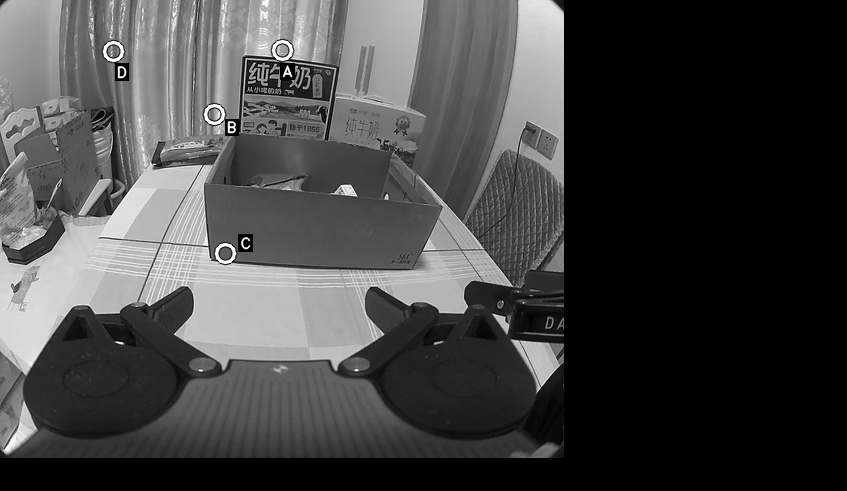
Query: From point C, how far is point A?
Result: Approximately 136.1 centimetres.
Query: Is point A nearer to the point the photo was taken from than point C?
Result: No
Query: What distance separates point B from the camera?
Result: It's about 143.5 centimetres away.
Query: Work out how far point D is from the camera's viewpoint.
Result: I'd say 106.3 centimetres.
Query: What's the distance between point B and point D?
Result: They're about 79.7 centimetres apart.
